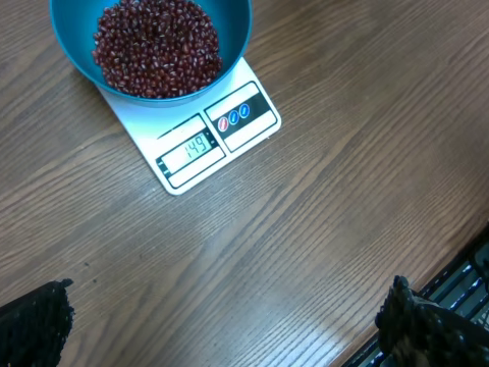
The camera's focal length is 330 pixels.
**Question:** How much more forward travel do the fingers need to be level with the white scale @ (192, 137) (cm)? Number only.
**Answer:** 27.1

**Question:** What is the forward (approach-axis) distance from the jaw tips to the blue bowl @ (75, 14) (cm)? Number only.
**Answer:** 26.3

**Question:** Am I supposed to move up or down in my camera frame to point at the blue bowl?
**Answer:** up

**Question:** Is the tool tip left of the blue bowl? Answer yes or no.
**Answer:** No.

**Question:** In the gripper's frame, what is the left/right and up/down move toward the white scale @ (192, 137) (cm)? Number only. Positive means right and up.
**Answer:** -4.3, -3.9

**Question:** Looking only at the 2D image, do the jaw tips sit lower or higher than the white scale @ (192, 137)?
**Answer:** Lower.

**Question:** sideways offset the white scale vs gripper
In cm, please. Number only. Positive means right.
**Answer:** -4.3

